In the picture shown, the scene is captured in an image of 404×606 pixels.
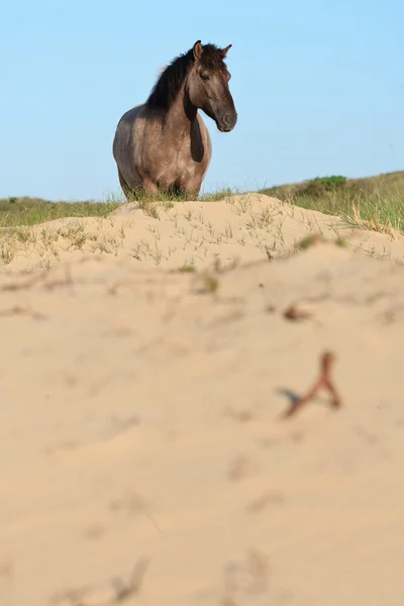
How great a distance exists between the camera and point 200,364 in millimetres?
6859

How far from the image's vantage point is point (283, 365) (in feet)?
22.2

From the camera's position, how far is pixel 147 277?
29.5ft

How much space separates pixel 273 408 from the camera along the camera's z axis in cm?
617

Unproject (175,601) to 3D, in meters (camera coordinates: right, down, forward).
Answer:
(-0.08, 0.84, 4.63)

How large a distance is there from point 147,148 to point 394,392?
58.4 ft

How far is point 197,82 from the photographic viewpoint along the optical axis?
907 inches

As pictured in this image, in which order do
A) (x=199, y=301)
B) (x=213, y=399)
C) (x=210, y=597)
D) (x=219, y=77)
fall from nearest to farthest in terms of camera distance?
(x=210, y=597) → (x=213, y=399) → (x=199, y=301) → (x=219, y=77)

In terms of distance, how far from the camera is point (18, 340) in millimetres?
7672

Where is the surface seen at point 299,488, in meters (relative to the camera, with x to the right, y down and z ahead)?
(0.32, 0.61, 5.41)

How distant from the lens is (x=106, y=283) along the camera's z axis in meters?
8.93

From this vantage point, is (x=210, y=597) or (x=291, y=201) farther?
(x=291, y=201)

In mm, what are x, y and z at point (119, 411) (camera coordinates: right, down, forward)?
(-316, 417, 6316)

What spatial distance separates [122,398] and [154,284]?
2243 millimetres

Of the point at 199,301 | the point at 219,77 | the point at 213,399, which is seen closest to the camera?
the point at 213,399

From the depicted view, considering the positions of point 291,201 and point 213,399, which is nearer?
point 213,399

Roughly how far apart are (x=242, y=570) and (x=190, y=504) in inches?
23.5

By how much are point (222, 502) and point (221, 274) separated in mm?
3870

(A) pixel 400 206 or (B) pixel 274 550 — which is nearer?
(B) pixel 274 550

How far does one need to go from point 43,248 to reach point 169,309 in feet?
37.8

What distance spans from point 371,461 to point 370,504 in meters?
0.40

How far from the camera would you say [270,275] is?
8570 millimetres

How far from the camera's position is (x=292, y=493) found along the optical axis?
536 cm
